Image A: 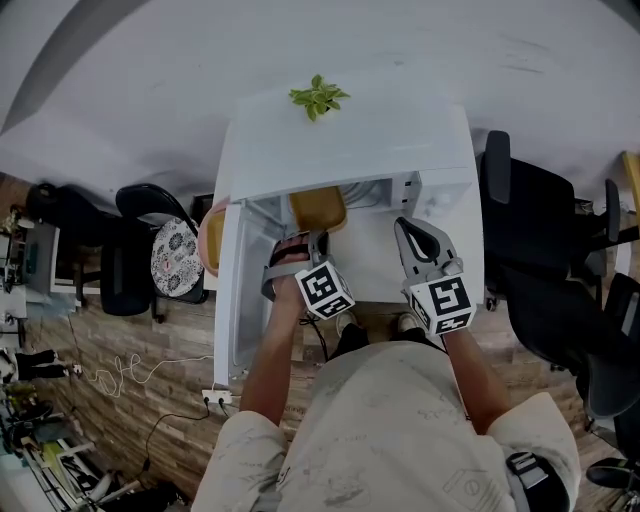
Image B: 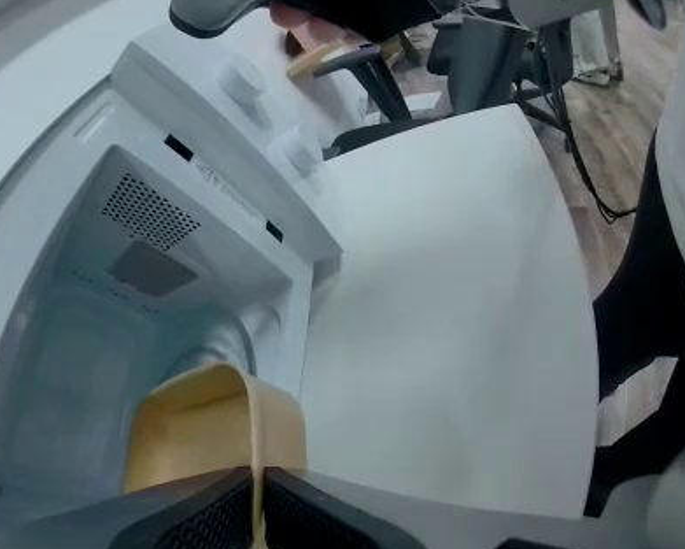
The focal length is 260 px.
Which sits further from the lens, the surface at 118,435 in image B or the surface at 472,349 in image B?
the surface at 118,435 in image B
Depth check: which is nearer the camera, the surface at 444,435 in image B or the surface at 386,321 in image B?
the surface at 444,435 in image B
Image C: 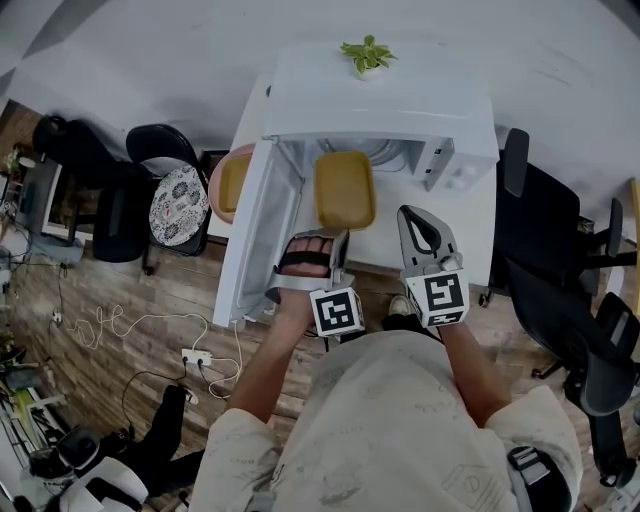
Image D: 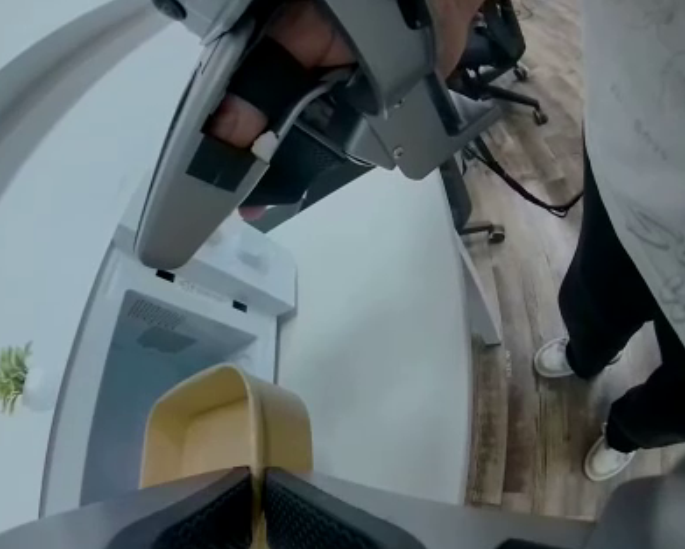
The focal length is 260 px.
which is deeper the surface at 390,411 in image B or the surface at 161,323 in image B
the surface at 161,323 in image B
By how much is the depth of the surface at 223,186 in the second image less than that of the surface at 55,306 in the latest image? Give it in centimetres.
15.2 centimetres
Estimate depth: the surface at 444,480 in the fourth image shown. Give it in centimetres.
17.9 centimetres
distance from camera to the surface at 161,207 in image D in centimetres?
8.4 centimetres
